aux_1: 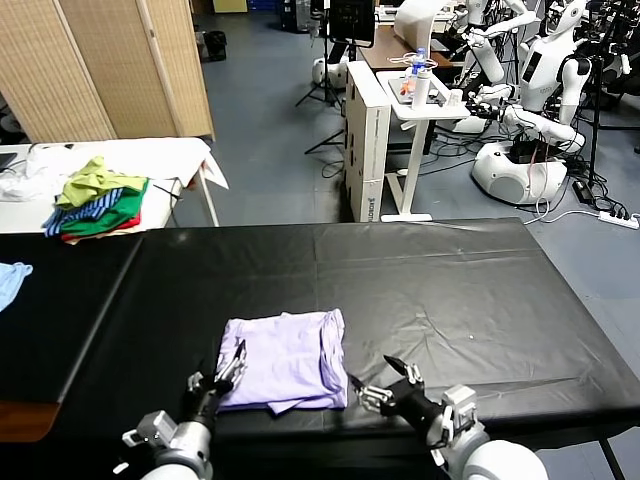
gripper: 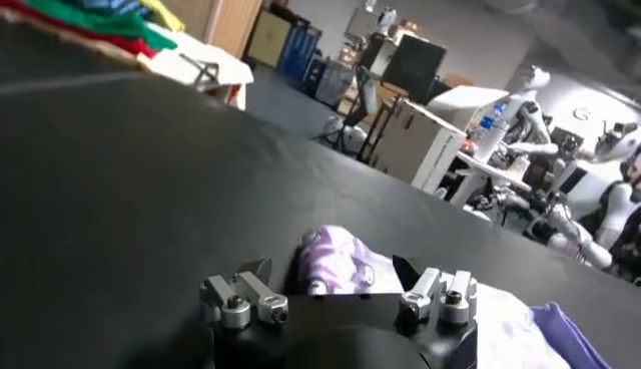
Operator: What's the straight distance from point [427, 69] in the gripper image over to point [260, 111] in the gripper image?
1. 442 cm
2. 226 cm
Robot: 2
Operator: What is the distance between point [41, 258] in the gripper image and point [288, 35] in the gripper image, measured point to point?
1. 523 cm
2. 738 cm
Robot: 2
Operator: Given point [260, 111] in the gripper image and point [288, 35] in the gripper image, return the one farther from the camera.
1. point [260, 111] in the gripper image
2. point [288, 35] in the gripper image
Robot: 2
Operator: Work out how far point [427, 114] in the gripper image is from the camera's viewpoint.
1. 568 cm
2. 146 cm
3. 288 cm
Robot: 2
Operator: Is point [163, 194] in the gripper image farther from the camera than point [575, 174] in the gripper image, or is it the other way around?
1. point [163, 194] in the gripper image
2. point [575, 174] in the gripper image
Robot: 2
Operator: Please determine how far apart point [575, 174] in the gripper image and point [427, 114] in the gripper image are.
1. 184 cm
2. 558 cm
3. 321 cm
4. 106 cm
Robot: 4
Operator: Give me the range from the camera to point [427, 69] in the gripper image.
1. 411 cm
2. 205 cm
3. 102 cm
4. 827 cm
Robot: 2
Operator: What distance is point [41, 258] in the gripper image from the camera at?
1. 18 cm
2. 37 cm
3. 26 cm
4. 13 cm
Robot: 1
